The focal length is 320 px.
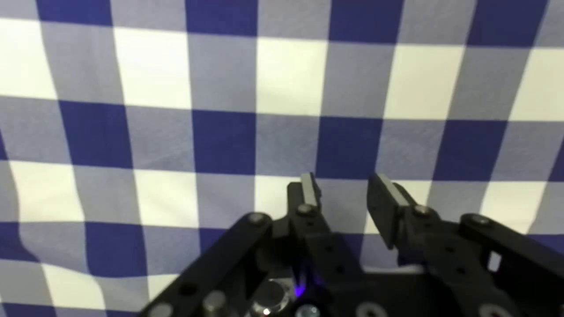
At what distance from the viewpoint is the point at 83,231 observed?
237mm

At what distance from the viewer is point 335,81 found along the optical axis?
0.199 metres

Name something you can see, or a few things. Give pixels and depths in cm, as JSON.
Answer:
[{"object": "knob", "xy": [269, 294], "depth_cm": 19.5}]

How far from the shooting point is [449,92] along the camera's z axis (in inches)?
7.96

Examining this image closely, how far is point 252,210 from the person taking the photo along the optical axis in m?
0.232

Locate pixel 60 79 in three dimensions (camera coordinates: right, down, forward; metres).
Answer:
(-0.136, -0.049, 0.196)

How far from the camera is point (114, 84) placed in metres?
0.198

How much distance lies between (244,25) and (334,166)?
105 mm

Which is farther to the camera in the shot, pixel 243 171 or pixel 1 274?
pixel 1 274

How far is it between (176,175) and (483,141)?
8.15 inches

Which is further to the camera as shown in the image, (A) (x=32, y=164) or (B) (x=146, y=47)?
(A) (x=32, y=164)

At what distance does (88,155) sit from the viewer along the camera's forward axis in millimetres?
215

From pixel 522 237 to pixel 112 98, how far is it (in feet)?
0.718

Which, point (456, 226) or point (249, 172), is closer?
point (456, 226)

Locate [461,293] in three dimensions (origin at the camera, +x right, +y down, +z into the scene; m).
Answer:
(0.043, 0.032, 0.078)

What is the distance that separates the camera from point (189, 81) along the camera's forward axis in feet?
0.649

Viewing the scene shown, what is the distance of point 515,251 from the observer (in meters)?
0.103

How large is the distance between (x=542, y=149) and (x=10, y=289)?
0.406 m
